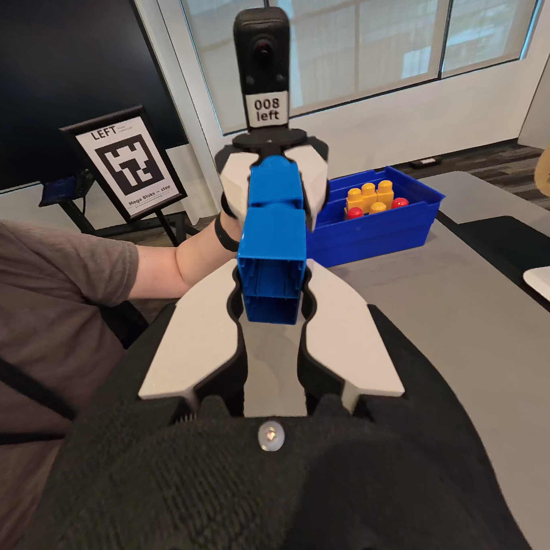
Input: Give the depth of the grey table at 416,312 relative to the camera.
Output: 34.6 centimeters
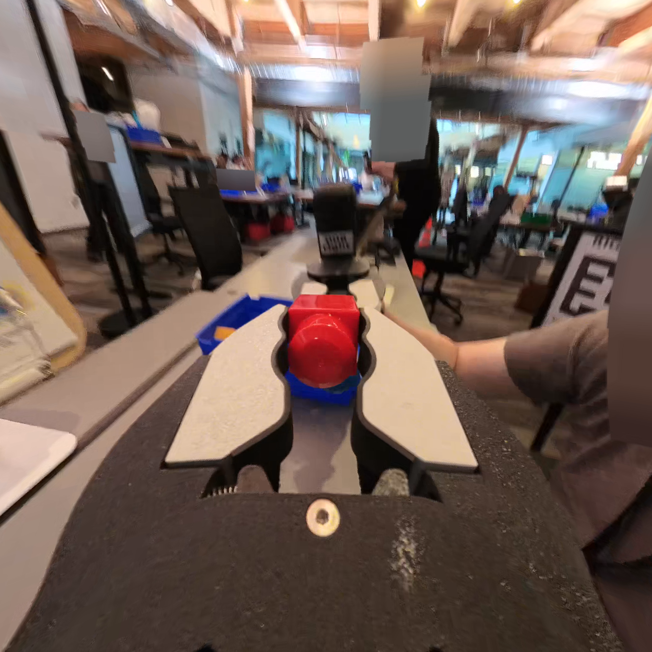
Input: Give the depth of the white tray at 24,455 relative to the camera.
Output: 35.6 centimeters
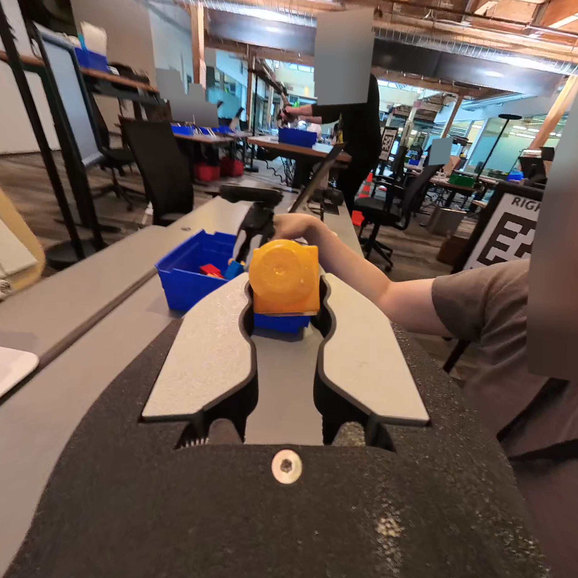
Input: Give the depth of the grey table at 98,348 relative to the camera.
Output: 39.9 centimeters
